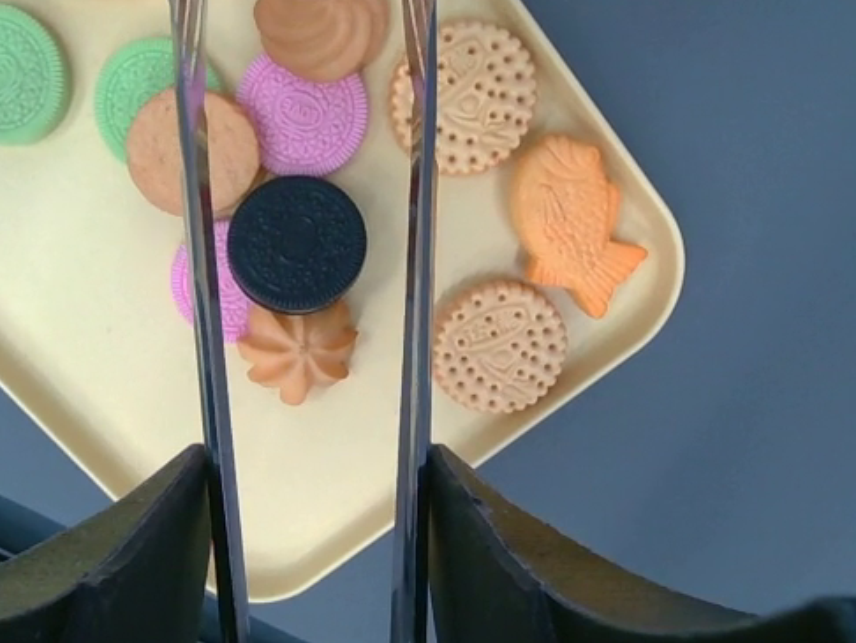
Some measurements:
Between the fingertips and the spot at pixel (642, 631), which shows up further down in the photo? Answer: the spot at pixel (642, 631)
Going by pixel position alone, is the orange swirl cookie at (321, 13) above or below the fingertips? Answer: above
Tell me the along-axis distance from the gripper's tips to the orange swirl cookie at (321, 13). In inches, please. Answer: 5.4 in
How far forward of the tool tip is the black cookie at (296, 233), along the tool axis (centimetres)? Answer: 9.8 cm
